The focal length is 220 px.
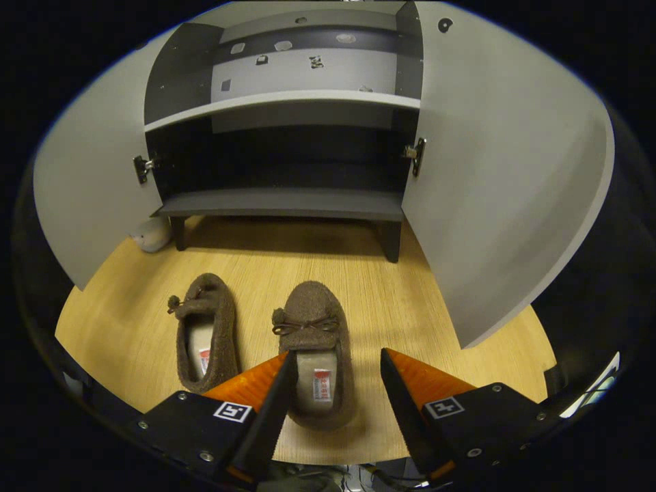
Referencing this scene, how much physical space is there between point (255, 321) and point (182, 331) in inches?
5.14

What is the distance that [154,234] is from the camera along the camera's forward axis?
454mm

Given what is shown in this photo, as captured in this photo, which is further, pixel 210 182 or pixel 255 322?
pixel 210 182

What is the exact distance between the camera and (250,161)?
0.66m

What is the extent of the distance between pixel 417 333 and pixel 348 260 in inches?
9.08

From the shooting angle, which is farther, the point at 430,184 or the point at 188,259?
the point at 188,259

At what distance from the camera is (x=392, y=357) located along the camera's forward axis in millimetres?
119

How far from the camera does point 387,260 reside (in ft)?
1.57

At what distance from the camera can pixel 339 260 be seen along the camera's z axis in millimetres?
477

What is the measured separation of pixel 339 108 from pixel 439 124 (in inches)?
17.92

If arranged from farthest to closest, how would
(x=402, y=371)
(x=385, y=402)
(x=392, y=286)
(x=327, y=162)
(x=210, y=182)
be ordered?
(x=327, y=162) → (x=210, y=182) → (x=392, y=286) → (x=385, y=402) → (x=402, y=371)

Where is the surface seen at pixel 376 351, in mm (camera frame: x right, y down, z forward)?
(76, 189, 301)

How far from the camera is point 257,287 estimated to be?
407mm

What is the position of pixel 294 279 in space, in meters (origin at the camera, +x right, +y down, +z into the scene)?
(-0.066, 0.076, 0.426)

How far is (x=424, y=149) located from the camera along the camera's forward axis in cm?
28.0

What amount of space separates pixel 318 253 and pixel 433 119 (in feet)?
1.25

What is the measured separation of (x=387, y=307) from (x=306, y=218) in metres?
0.37

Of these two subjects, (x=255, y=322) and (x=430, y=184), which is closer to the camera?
(x=430, y=184)

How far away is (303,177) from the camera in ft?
1.74

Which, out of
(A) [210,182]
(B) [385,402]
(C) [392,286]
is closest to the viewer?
(B) [385,402]

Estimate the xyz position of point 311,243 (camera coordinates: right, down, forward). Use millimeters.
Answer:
(-39, -7, 522)

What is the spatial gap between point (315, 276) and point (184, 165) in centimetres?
49.2

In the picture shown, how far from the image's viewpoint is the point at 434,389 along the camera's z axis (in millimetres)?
73
